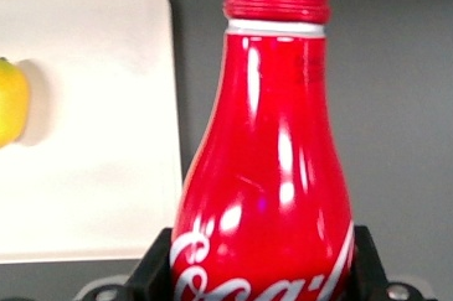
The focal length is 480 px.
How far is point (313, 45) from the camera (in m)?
0.114
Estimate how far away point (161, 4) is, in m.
0.445
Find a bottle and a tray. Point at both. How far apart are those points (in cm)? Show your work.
Bottle: pixel (262, 249), depth ≈ 10.6 cm
Tray: pixel (86, 187), depth ≈ 45.6 cm
Offset across the image ≈ 19.8 cm
Depth offset = 45.6 − 10.6 = 35.0 cm
Straight-line distance = √(offset across the image² + depth offset²) = √(19.8² + 35.0²) = 40.2 cm
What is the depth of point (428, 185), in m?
0.450
